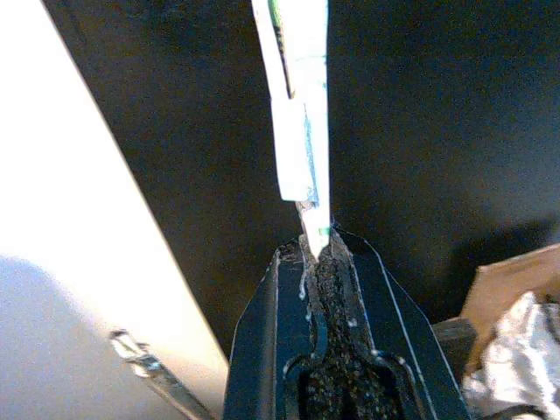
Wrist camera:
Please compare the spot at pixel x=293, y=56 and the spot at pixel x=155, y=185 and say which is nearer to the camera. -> spot at pixel x=293, y=56
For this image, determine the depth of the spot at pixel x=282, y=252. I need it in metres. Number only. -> 0.085
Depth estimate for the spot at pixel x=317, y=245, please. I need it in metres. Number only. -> 0.081
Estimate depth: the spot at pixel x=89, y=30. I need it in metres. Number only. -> 0.170
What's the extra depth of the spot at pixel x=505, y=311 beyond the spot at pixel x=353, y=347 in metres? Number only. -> 0.370
